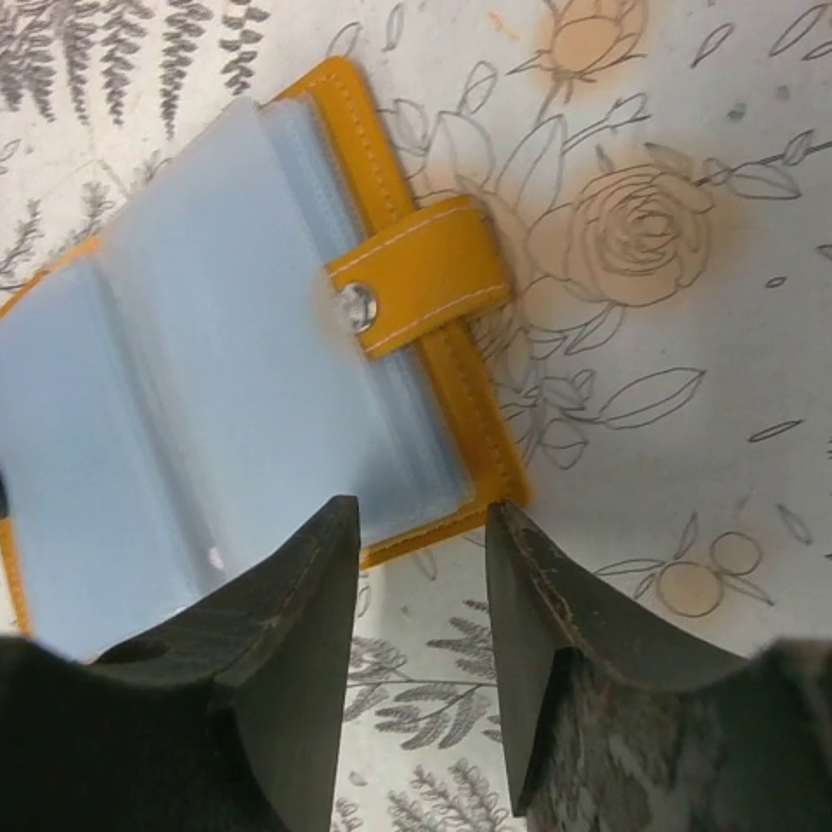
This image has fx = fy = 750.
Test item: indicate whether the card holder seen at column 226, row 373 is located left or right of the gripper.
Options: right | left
left
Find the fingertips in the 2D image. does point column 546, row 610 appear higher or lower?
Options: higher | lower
lower
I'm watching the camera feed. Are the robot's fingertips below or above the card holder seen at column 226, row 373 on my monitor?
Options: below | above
below
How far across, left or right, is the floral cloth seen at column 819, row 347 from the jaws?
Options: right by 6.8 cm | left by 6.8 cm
right by 6.8 cm
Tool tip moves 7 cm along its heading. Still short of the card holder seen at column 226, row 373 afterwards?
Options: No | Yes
No
